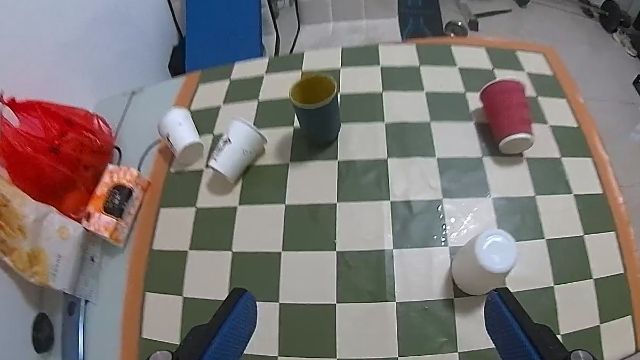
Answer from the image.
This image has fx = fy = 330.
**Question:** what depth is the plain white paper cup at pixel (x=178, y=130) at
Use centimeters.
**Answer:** about 48.4 cm

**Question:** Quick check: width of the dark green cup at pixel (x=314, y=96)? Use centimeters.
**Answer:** about 6.4 cm

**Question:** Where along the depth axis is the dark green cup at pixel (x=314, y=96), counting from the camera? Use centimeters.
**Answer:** about 48.2 cm

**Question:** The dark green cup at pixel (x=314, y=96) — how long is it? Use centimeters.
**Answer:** about 11.5 cm

